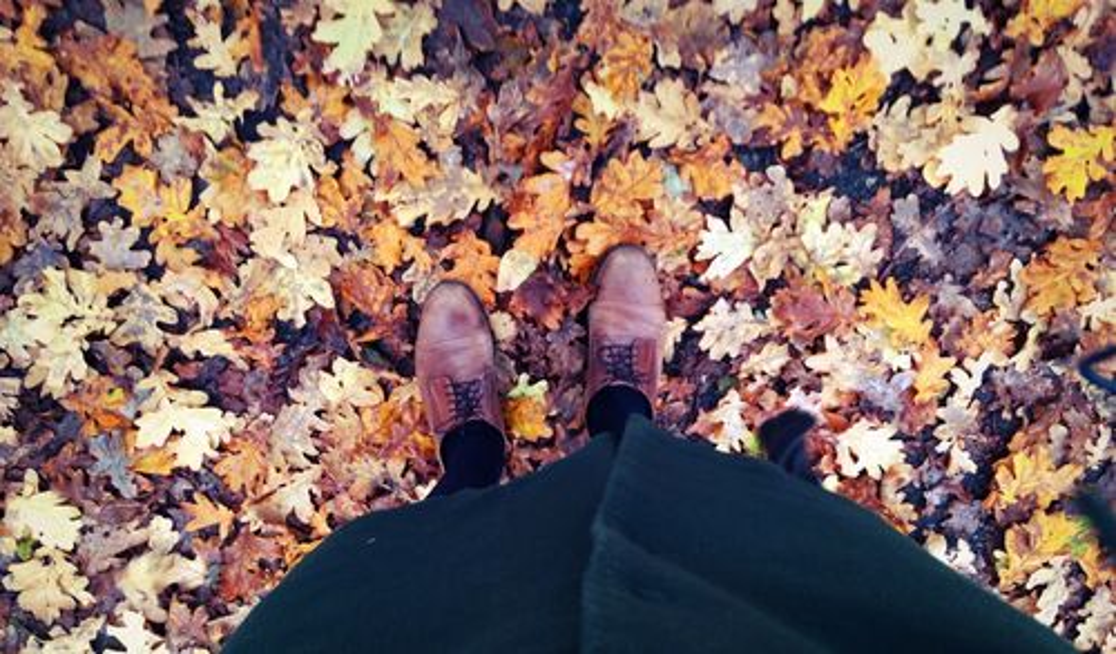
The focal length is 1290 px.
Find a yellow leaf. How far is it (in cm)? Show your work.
Location: (853, 99)
Edges: (833, 148), (871, 56)
Size in pixels = sqrt((871 - 833)**2 + (148 - 56)**2) = 100 px
Actual size ~ 12.7 cm
Distance = focal length * actual size / size in pixels = 1290 * 12.7 / 100 = 163.8 cm
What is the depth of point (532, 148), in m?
1.647
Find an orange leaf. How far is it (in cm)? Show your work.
Location: (539, 213)
Edges: (532, 255), (547, 172)
Size in pixels = sqrt((547 - 532)**2 + (255 - 172)**2) = 84 px
Actual size ~ 10.9 cm
Distance = focal length * actual size / size in pixels = 1290 * 10.9 / 84 = 167.4 cm
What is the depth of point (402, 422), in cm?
175.8
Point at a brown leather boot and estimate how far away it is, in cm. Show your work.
Location: (626, 324)
Edges: (623, 385), (628, 246)
Size in pixels = sqrt((628 - 623)**2 + (385 - 246)**2) = 139 px
Actual size ~ 18.3 cm
Distance = focal length * actual size / size in pixels = 1290 * 18.3 / 139 = 169.8 cm
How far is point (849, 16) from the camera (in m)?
1.621
